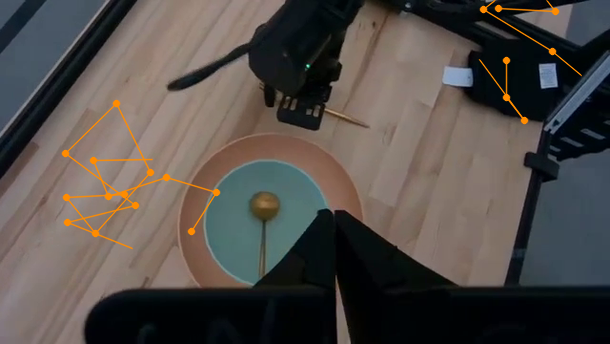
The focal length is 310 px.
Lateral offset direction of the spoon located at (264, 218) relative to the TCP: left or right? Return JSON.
{"result": "left"}
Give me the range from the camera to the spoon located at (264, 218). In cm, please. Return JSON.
{"result_cm": 42.7}
